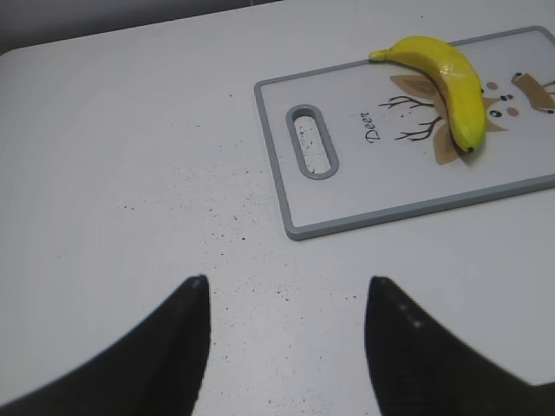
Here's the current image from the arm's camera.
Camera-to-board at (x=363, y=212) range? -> 38.6 cm
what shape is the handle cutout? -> long rounded slot
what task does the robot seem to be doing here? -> It's probably about to pick up the banana from the cutting board.
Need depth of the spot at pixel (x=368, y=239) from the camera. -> 37.3 cm
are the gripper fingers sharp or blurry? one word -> Blurry
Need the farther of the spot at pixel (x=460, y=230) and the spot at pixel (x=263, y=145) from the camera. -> the spot at pixel (x=263, y=145)
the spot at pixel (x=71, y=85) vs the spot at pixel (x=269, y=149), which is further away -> the spot at pixel (x=71, y=85)
